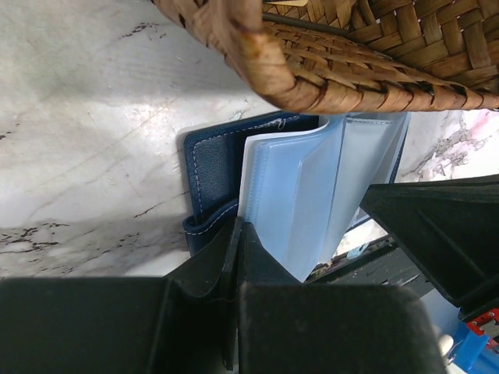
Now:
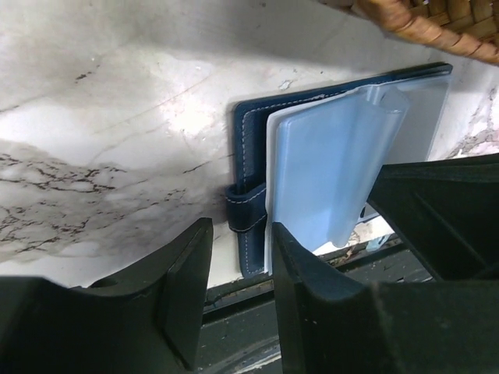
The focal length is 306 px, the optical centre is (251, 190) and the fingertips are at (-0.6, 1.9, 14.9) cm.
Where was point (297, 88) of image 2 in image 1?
[250, 117]
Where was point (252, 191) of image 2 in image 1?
[211, 217]
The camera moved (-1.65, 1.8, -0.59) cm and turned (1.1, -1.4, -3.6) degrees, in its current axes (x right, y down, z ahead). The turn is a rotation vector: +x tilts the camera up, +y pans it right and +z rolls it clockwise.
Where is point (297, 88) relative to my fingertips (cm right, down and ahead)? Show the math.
Match in image 1: (250, 117)
Lens distortion: small
Corrected for the turn = (250, 117) rotated by (-1.1, 1.4, 3.6) degrees = (262, 123)
Parallax in x = 262 − 297 = -35 px
Pixels from centre = 262 − 251 = 11 px
Depth = (focal length × move right − pixels from centre × move ahead) / parallax = (306 × (-1.65) − 11 × (-0.59)) / (-35) = (-504.9 − (-6.49)) / (-35) = -498.41 / (-35) = 14.2 cm
Right of the camera = (x − centre x) × depth / focal length = (297 − 251) × 14.2 / 306 = 2.1 cm
Down from the camera = (y − centre y) × depth / focal length = (88 − 190) × 14.2 / 306 = -4.7 cm
Offset = (right, down, depth) − fingertips = (2.1, -4.7, 14.2) − (-0.6, 1.9, 14.9) = (2.7, -6.6, -0.7) cm
If I closed now, would that point be between the fingertips? no
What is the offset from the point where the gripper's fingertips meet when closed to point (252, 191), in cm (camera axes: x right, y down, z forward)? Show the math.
Match in image 1: (211, 217)
Lens distortion: small
Corrected for the turn = (211, 217) rotated by (-1.1, 1.4, 3.6) degrees = (217, 221)
Parallax in x = 217 − 252 = -35 px
Pixels from centre = 217 − 251 = -34 px
Depth = (focal length × move right − pixels from centre × move ahead) / parallax = (306 × (-1.65) − (-34) × (-0.59)) / (-35) = (-504.9 − 20.06) / (-35) = -524.96 / (-35) = 15.0 cm
Right of the camera = (x − centre x) × depth / focal length = (252 − 251) × 15.0 / 306 = 0.0 cm
Down from the camera = (y − centre y) × depth / focal length = (191 − 190) × 15.0 / 306 = 0.0 cm
Offset = (right, down, depth) − fingertips = (0.0, 0.0, 15.0) − (-0.6, 1.9, 14.9) = (0.6, -1.9, 0.1) cm
If I closed now, would that point be between the fingertips? maybe
